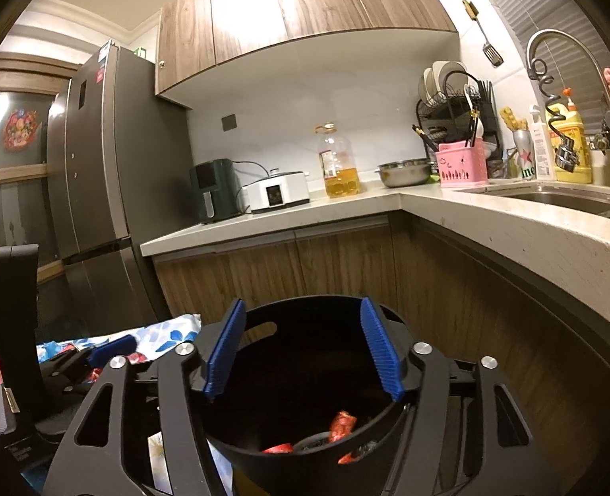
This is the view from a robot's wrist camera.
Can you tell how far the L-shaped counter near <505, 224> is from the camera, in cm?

~18.4 cm.

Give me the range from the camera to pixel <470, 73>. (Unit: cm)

~70.1 cm.

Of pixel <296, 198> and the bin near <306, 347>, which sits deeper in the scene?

Pixel <296, 198>.

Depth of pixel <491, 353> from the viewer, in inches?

~10.0 in.

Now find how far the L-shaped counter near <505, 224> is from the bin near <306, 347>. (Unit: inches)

~11.5 in.

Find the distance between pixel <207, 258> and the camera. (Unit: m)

~0.818 m.

